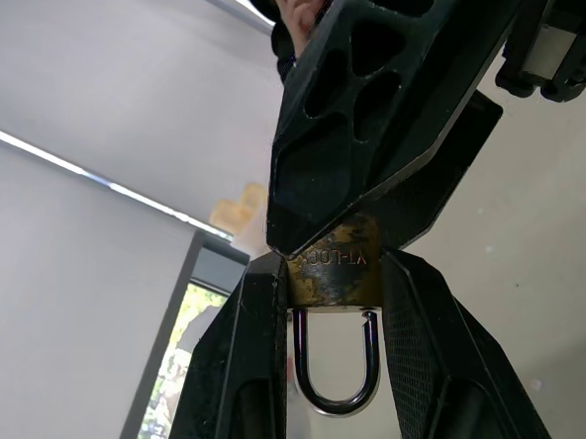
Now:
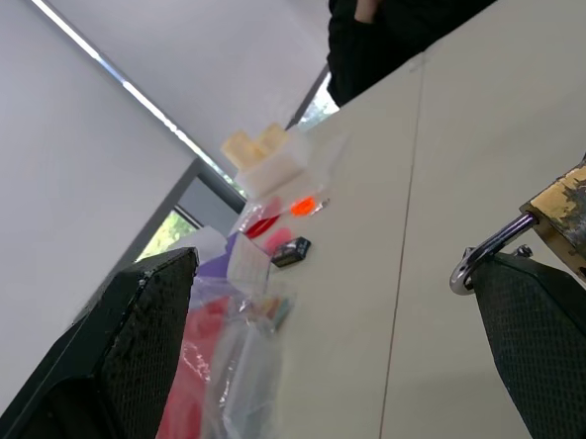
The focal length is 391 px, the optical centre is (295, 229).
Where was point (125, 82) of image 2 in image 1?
[112, 184]
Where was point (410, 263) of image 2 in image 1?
hidden
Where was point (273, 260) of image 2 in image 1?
hidden
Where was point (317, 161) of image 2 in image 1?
hidden
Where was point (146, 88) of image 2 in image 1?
[132, 184]
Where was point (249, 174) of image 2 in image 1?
[244, 235]
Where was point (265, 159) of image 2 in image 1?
[252, 217]
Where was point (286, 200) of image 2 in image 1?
hidden
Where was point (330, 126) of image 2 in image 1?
hidden
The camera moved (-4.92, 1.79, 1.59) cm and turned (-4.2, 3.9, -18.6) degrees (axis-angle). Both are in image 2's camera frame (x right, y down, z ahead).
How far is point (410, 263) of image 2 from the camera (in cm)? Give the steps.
Same point in image 1: hidden, so can't triangulate
Depth by eye ≈ 30.6 cm
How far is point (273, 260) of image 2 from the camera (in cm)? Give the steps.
Same point in image 1: hidden, so can't triangulate
Depth by eye ≈ 44.4 cm
